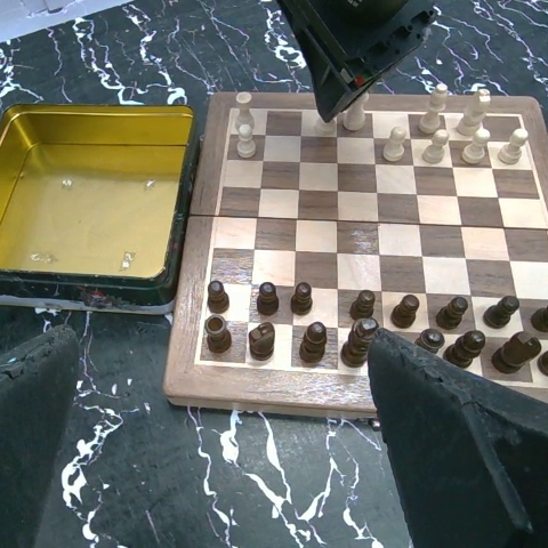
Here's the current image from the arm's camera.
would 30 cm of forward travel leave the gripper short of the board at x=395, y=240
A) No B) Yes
A
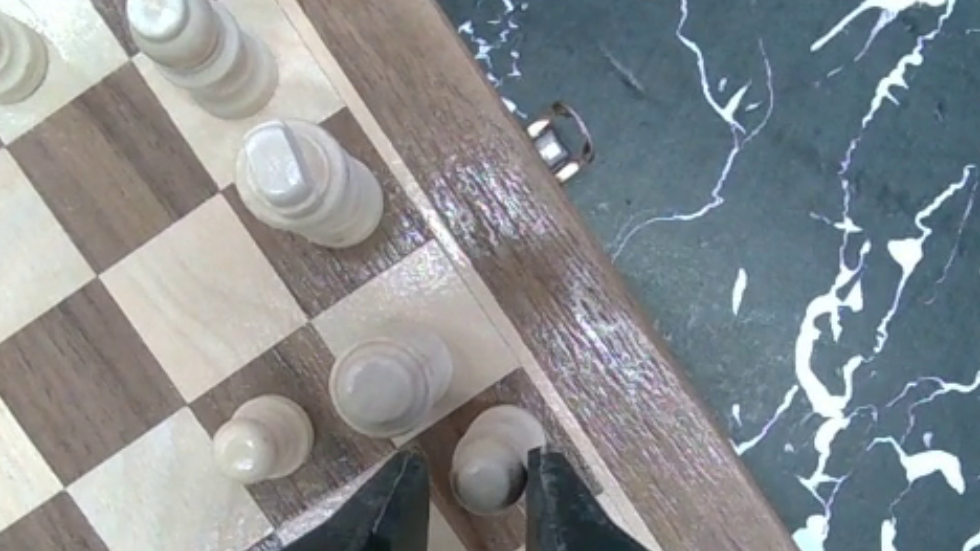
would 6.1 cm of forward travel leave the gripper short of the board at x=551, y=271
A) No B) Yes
A
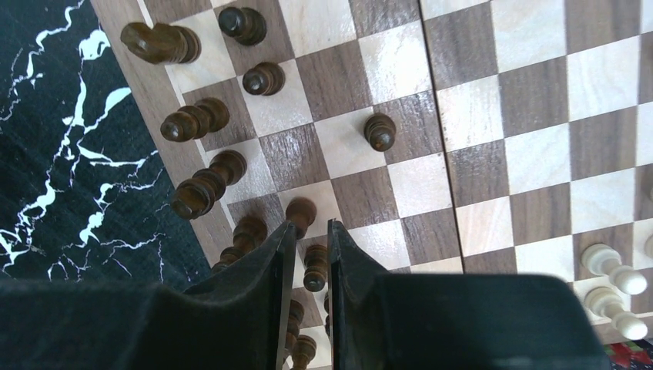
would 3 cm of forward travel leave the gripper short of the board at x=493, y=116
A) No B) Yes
B
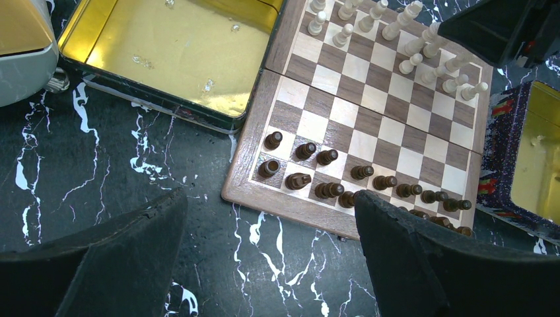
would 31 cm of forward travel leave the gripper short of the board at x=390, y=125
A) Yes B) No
B
